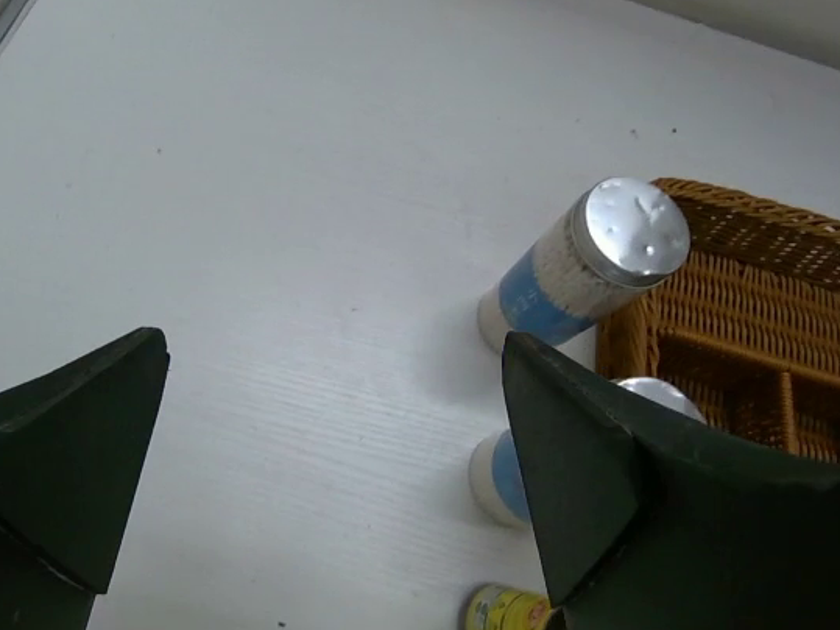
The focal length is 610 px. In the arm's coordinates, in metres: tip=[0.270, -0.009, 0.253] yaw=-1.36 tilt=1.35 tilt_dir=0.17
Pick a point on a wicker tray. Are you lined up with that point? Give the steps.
Wicker tray: at (755, 328)
Where the gripper would land if it went straight down: (261, 483)
Offset right in the image ≈ 0.360 m
Offset up in the image ≈ 0.121 m
Image right, in the arm's axes = (cos(yaw), sin(yaw)) = (cos(-1.36), sin(-1.36)) = (0.209, -0.978)
Image up, in the arm's axes = (-sin(yaw), cos(yaw)) = (0.978, 0.209)
Move = offset right · image right + offset up · image up = 0.360 · (0.209, -0.978) + 0.121 · (0.978, 0.209) = (0.194, -0.327) m
Goal = tip + move = (0.270, -0.009) + (0.194, -0.327) = (0.464, -0.336) m
Length of the move = √(0.194² + (-0.327)²) = 0.380 m
Lined up (within 0.02 m)? 0.380 ≥ 0.02, so no
